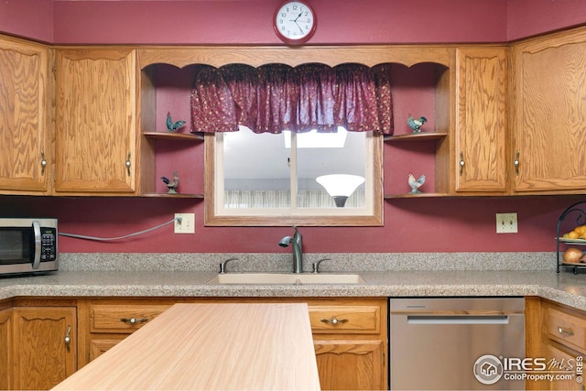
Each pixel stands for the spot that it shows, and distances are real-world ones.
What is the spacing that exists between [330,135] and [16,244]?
186cm

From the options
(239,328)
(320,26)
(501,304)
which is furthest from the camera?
(320,26)

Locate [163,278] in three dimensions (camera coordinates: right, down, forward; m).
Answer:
(-0.68, 0.44, 2.27)

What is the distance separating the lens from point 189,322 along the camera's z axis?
127cm

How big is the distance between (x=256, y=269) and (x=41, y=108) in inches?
58.0

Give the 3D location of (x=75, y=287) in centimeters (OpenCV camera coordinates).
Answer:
(-102, 43, 203)

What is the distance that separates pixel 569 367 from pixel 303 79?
76.7 inches

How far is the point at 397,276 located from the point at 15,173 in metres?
2.09

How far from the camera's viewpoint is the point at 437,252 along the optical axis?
2.61 m

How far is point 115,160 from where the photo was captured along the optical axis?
92.0 inches

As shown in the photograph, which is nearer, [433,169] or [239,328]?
[239,328]

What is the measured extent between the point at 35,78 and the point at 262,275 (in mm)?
1629

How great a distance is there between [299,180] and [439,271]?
994 mm

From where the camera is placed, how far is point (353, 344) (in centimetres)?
200

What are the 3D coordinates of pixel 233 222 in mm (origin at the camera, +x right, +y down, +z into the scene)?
(-358, 166, 2627)

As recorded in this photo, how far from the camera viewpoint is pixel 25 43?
2.28 meters

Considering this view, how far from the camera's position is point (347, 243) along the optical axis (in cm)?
263

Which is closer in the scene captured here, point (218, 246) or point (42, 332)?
point (42, 332)

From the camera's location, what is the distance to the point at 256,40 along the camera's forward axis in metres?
2.36

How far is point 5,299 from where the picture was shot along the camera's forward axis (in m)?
2.01

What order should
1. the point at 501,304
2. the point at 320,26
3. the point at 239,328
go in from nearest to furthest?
the point at 239,328 → the point at 501,304 → the point at 320,26

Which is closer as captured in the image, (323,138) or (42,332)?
(42,332)

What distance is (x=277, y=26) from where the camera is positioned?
2332mm
